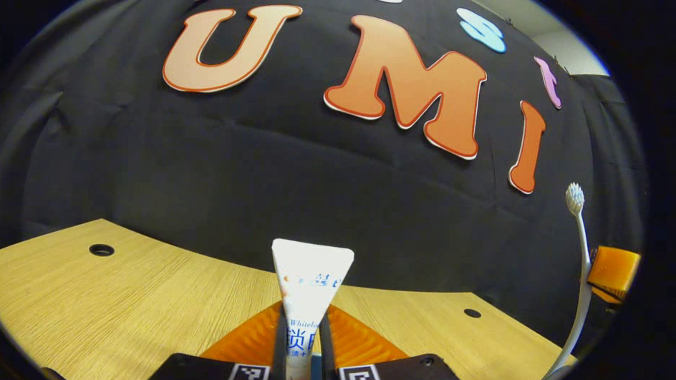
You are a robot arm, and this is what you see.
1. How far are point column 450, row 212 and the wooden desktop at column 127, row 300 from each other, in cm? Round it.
About 67 cm.
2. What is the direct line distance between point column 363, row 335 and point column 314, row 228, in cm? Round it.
About 37 cm.
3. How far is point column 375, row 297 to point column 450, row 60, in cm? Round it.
About 67 cm.
